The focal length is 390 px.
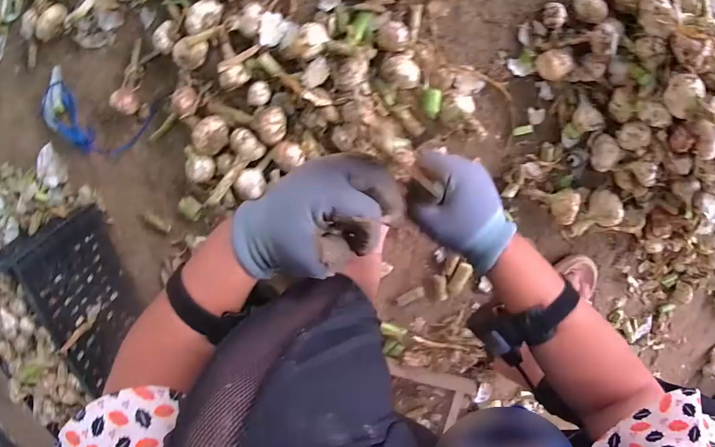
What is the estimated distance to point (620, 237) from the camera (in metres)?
0.556

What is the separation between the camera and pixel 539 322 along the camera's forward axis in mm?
314

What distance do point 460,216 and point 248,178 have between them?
0.975 ft

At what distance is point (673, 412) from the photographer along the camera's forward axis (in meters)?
0.195

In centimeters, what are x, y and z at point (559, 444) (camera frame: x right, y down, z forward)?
(12.0, 14.3, 19.0)

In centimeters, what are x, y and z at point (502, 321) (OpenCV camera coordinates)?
(13.7, 9.6, 34.5)

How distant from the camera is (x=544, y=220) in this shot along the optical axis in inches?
21.30

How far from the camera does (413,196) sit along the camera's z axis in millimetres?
344

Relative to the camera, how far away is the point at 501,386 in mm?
685

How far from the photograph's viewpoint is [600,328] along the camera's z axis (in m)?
0.287

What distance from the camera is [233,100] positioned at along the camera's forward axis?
50.2 cm

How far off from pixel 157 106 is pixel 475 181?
468mm

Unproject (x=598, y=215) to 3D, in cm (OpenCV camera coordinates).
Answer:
(35.9, -1.1, 49.9)

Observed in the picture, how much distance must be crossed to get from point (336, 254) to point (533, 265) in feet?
0.606

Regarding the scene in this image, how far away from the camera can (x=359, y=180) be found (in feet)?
0.915

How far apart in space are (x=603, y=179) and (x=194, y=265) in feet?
1.880
